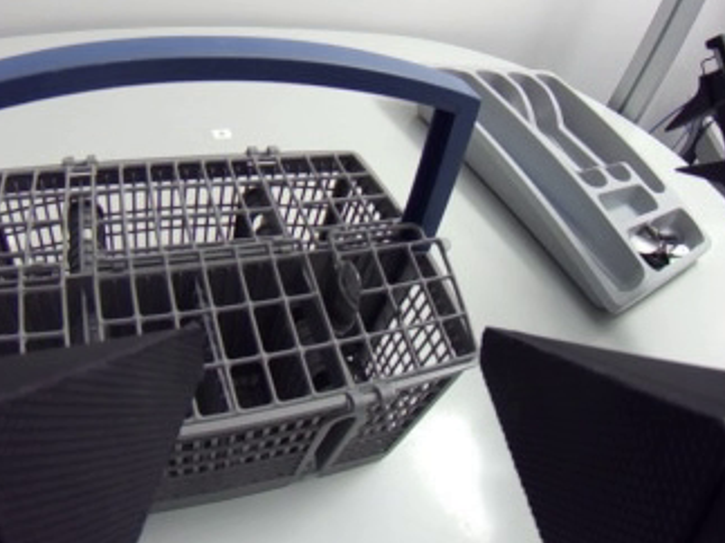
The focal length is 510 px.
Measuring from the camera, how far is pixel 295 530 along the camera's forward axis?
255 millimetres

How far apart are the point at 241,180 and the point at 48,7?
0.511 metres

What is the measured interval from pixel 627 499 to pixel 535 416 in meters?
0.030

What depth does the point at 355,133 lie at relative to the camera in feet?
1.736

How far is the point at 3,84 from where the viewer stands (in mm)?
110

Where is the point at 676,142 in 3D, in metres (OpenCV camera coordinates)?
(0.976, -0.367, 1.318)

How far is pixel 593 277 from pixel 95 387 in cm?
43.4

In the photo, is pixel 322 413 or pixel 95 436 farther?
pixel 322 413

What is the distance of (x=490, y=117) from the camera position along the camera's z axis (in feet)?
1.914

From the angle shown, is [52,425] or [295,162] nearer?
[52,425]

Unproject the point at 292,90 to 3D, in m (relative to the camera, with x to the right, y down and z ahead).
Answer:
(-0.080, -0.208, 0.557)

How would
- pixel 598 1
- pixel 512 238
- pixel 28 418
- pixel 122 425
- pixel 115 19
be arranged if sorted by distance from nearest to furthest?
1. pixel 28 418
2. pixel 122 425
3. pixel 512 238
4. pixel 115 19
5. pixel 598 1

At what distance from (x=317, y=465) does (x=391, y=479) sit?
5.5 centimetres

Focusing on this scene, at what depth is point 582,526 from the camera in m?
0.071

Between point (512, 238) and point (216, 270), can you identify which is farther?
point (512, 238)

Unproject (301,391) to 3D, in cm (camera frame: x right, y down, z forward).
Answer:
(-2.3, 4.7, 19.4)

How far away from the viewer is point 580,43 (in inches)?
39.73

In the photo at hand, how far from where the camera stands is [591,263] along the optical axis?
16.90 inches

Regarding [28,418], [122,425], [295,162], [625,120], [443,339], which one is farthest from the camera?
[625,120]

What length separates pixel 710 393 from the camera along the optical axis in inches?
2.09

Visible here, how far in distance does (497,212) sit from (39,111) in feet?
1.567

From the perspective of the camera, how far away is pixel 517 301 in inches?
16.71

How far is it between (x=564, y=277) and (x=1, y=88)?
1.526 ft
